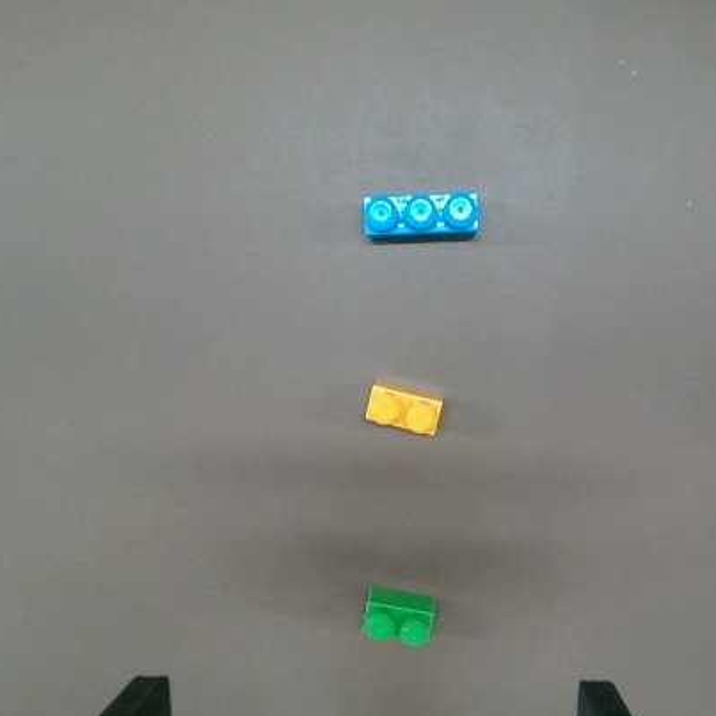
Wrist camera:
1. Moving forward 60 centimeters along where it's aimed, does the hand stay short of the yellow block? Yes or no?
no
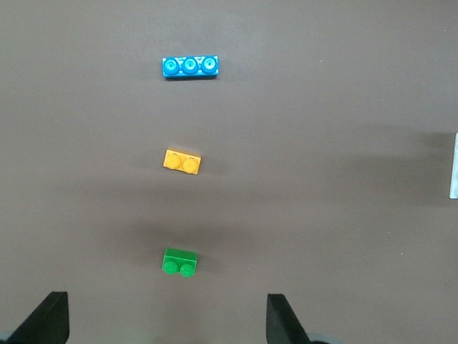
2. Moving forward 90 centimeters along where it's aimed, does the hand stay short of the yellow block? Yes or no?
no
